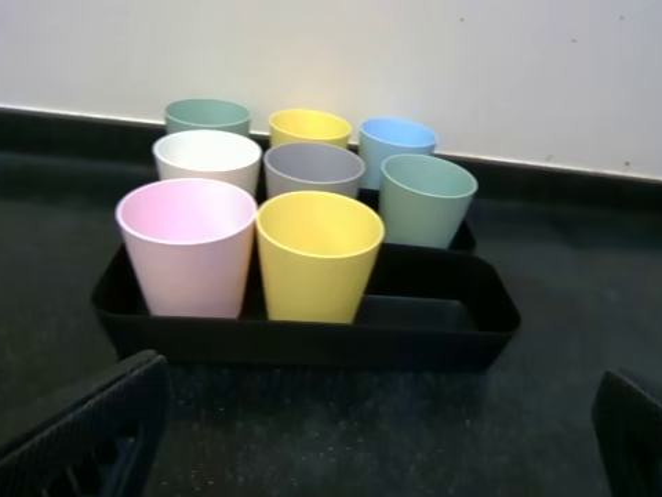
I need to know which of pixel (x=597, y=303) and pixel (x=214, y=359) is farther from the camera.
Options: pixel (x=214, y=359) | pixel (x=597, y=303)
pixel (x=597, y=303)
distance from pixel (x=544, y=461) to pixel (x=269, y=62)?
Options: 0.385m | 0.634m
0.385m
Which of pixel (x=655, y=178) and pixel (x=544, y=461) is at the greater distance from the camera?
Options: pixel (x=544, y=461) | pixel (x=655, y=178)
pixel (x=655, y=178)
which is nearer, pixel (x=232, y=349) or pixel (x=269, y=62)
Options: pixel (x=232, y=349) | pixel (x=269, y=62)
pixel (x=232, y=349)
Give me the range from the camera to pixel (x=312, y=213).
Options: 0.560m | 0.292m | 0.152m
0.292m
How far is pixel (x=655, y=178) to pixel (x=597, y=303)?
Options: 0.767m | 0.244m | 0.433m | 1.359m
0.244m
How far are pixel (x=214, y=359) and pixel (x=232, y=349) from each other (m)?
0.015m
